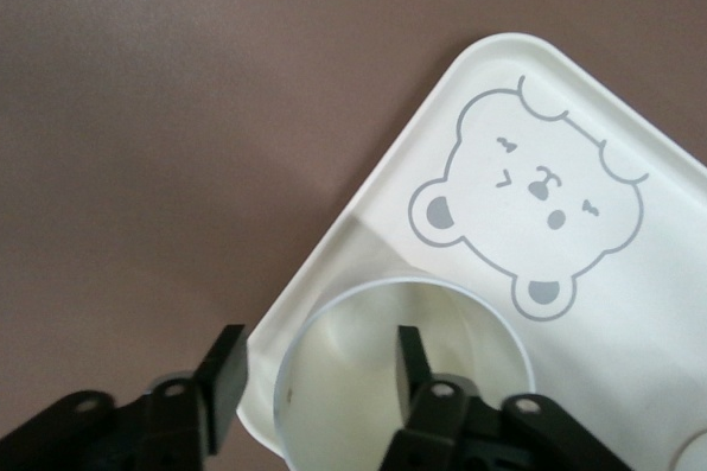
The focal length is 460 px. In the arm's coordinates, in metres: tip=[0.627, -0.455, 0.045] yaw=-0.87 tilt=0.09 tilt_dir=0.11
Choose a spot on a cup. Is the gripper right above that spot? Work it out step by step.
Cup: at (336, 390)
Going straight down, the gripper lands at: (321, 328)
Offset right in the picture ≈ 0.005 m
Offset up in the picture ≈ -0.022 m
Picture right, in the arm's axes = (cos(yaw), sin(yaw)) = (cos(-0.87), sin(-0.87)) = (0.645, -0.764)
Picture up, in the arm's axes = (-sin(yaw), cos(yaw)) = (0.764, 0.645)
Move = offset right · picture right + offset up · picture up = 0.005 · (0.645, -0.764) + (-0.022) · (0.764, 0.645) = (-0.014, -0.018) m
New position = tip + move = (0.627, -0.455) + (-0.014, -0.018) = (0.613, -0.473) m
Length of the move = √((-0.014)² + (-0.018)²) = 0.023 m
Lined up (within 0.02 m)? 0.023 ≥ 0.02, so no
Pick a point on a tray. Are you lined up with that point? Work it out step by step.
Tray: at (526, 189)
Going straight down, the gripper lands at: (321, 328)
Offset right in the picture ≈ 0.097 m
Offset up in the picture ≈ 0.061 m
Picture right, in the arm's axes = (cos(yaw), sin(yaw)) = (cos(-0.87), sin(-0.87)) = (0.645, -0.764)
Picture up, in the arm's axes = (-sin(yaw), cos(yaw)) = (0.764, 0.645)
Move = offset right · picture right + offset up · picture up = 0.097 · (0.645, -0.764) + 0.061 · (0.764, 0.645) = (0.109, -0.035) m
New position = tip + move = (0.627, -0.455) + (0.109, -0.035) = (0.736, -0.490) m
Length of the move = √(0.109² + (-0.035)²) = 0.114 m
Lined up (within 0.02 m)? 0.114 ≥ 0.02, so no
